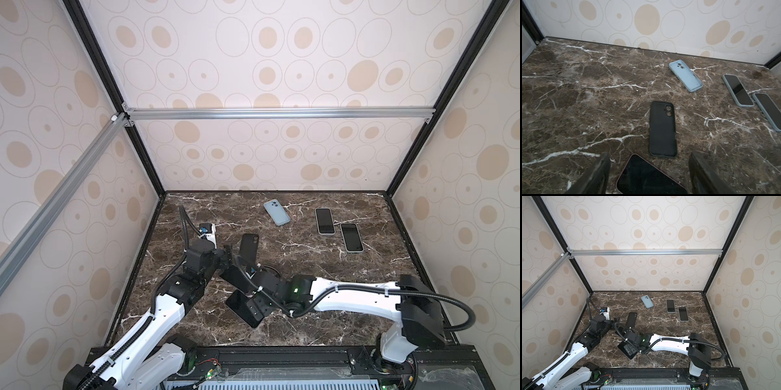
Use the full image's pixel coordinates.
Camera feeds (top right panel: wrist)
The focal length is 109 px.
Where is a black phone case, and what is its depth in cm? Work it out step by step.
Pixel: (663, 129)
Opposite edges: (649, 129), (675, 129)
Size in the image = 675 - 649 = 26 px
Physical size ≈ 7.6 cm
Distance from the camera = focal length · physical size / size in the image = 109 · 7.6 / 26 = 31.9 cm
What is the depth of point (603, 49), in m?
0.45
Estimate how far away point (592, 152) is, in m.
0.25
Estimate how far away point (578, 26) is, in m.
0.44
